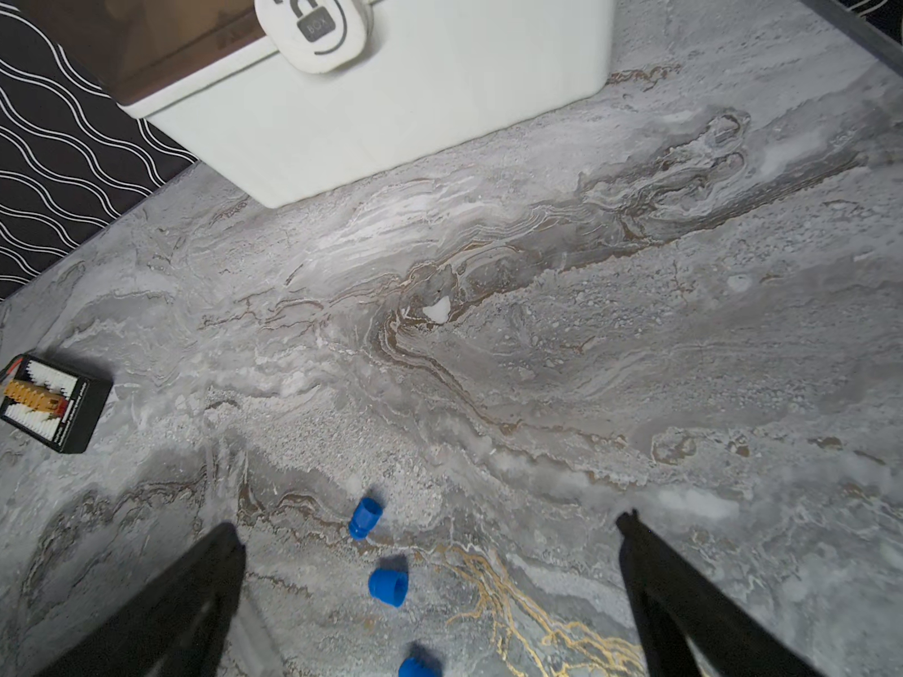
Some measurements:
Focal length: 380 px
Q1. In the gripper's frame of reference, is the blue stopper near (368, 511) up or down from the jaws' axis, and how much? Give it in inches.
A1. 4.4 in down

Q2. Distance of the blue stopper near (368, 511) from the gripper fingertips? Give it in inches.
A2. about 6.2 in

